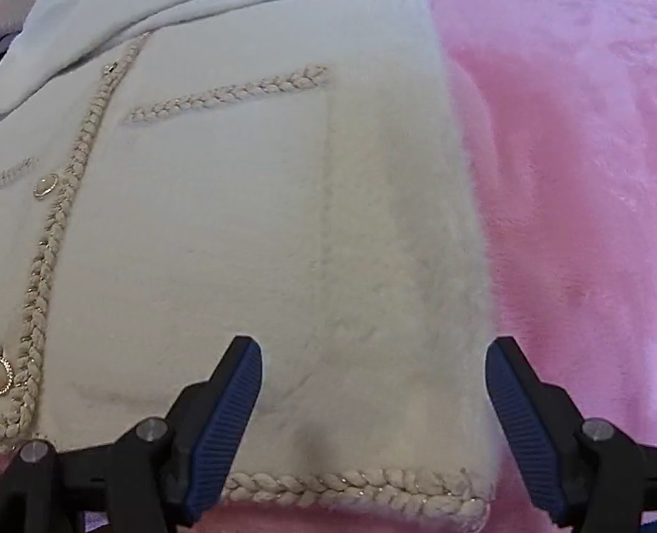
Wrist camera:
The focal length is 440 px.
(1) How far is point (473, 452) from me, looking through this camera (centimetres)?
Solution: Approx. 12.8 cm
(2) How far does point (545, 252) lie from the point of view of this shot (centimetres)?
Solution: Approx. 15.3 cm
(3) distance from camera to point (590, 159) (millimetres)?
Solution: Approx. 164 mm
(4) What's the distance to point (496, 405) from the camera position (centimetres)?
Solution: Approx. 10.4 cm
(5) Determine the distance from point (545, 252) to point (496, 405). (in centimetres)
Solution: Approx. 7.7 cm
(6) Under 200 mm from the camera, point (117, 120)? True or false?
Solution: False
